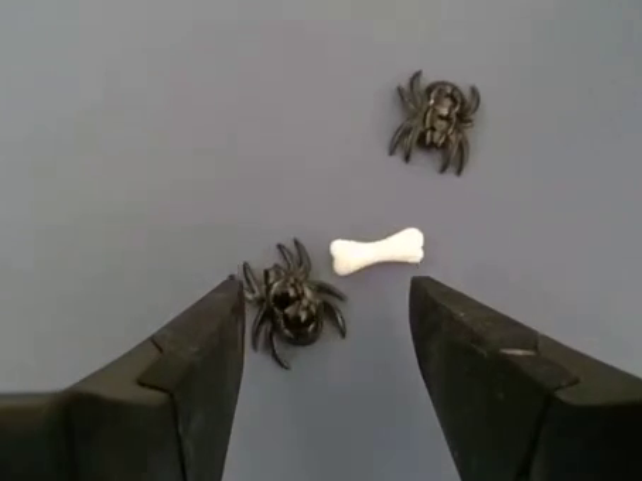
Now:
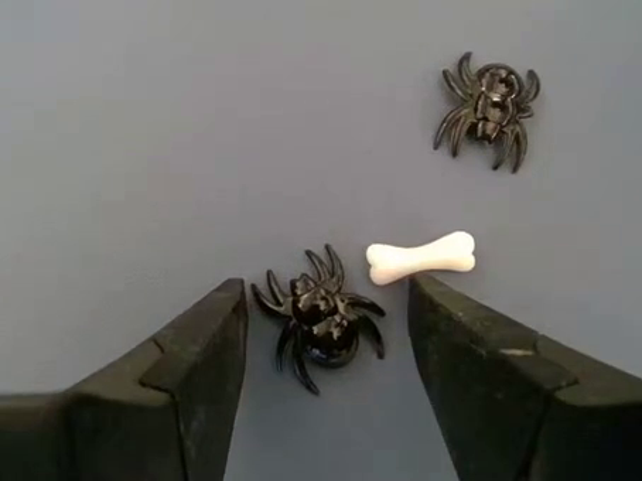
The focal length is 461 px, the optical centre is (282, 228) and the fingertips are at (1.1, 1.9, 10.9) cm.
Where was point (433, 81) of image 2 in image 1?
[388, 96]
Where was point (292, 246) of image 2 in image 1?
[264, 241]
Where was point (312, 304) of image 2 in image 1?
[282, 291]
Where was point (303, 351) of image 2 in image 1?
[273, 331]
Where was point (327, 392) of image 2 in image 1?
[298, 367]
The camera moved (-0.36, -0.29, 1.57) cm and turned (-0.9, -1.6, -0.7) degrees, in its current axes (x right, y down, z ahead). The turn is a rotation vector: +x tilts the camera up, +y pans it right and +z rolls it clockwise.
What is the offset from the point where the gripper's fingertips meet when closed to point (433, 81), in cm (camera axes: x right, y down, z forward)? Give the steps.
Same point in image 1: (388, 96)
Lens distortion: small
Corrected for the turn = (388, 96) rotated by (0.9, 1.6, 0.7) degrees = (404, 89)
Disparity in x = 404 - 433 = -29 px
Pixels from centre = 404 - 282 = 122 px
Depth = (focal length · move right - pixels from centre · move ahead) / disparity = (461 · (-0.36) - 122 · 1.57) / (-29) = (-165.96 - 191.54) / (-29) = -357.5 / (-29) = 12.3 cm
Right of the camera = (x - centre x) · depth / focal length = (433 - 282) · 12.3 / 461 = 4.0 cm
Down from the camera = (y - centre y) · depth / focal length = (81 - 228) · 12.3 / 461 = -3.9 cm
From the fingertips = (right, down, depth) - fingertips = (4.0, -3.9, 12.3) - (1.1, 1.9, 10.9) = (2.9, -5.8, 1.4) cm
Between the fingers? no
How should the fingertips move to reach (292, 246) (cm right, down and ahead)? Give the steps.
Same point in image 1: (264, 241)
Lens distortion: small
Corrected for the turn = (264, 241) rotated by (0.9, 1.6, 0.7) degrees = (277, 234)
Disparity in x = 277 - 292 = -15 px
Pixels from centre = 277 - 282 = -5 px
Depth = (focal length · move right - pixels from centre · move ahead) / disparity = (461 · (-0.36) - (-5) · 1.57) / (-15) = (-165.96 - (-7.85)) / (-15) = -158.11 / (-15) = 10.5 cm
Right of the camera = (x - centre x) · depth / focal length = (292 - 282) · 10.5 / 461 = 0.2 cm
Down from the camera = (y - centre y) · depth / focal length = (246 - 228) · 10.5 / 461 = 0.4 cm
From the fingertips = (right, down, depth) - fingertips = (0.2, 0.4, 10.5) - (1.1, 1.9, 10.9) = (-0.9, -1.5, -0.4) cm
Between the fingers? maybe
